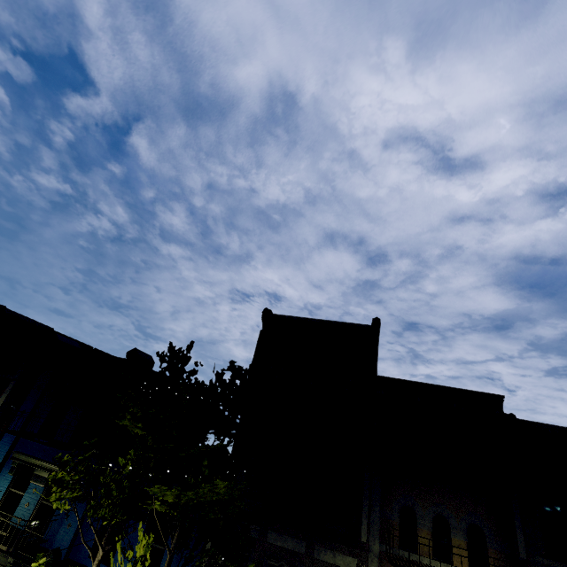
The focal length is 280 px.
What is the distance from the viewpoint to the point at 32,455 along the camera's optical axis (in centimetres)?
1241

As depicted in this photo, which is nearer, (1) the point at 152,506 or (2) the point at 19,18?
(1) the point at 152,506

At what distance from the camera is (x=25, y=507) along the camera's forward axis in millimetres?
11375

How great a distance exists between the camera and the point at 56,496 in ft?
19.0

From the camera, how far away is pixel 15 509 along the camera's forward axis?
11531 millimetres

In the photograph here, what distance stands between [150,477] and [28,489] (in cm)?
974

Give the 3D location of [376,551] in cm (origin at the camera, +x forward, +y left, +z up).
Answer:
(888, -290, -840)

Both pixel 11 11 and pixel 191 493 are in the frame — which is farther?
pixel 11 11

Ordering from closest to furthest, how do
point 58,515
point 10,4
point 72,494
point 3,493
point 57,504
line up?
point 72,494
point 57,504
point 58,515
point 3,493
point 10,4

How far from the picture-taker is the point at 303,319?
13258mm

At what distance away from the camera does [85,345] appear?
17.8m

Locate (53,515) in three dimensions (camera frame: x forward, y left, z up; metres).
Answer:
(10.83, 8.78, -8.85)

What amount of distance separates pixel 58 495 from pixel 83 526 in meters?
7.41

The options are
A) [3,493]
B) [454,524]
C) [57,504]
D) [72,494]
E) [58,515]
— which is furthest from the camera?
[3,493]

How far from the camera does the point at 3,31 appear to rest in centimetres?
7888

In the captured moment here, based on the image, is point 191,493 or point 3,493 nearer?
point 191,493

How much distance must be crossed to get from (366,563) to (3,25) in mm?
132661

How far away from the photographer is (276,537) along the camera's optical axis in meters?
9.50

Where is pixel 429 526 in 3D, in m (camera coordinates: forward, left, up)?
(9.05, -4.65, -7.76)

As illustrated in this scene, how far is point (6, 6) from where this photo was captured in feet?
252

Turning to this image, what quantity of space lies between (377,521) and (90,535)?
34.1 feet

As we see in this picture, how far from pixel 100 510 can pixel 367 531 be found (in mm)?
7847

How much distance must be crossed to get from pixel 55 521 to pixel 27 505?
1.60 metres
